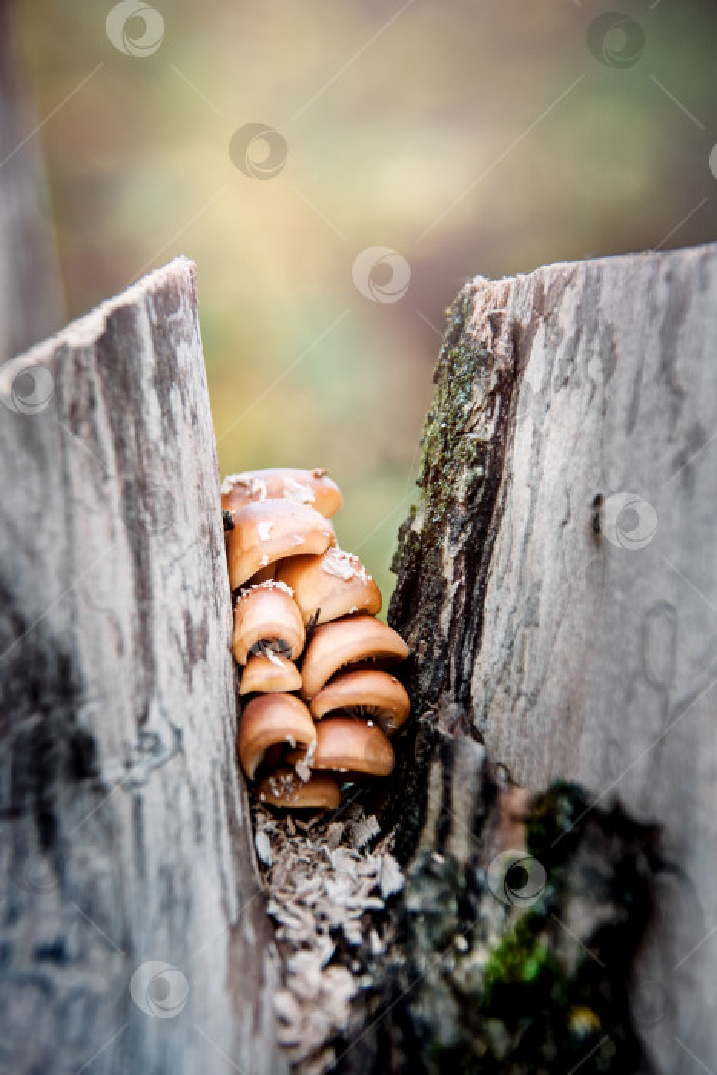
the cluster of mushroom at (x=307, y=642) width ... 1.7 inches
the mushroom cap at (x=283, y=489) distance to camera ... 10.2 inches
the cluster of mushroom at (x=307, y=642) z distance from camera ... 9.3 inches
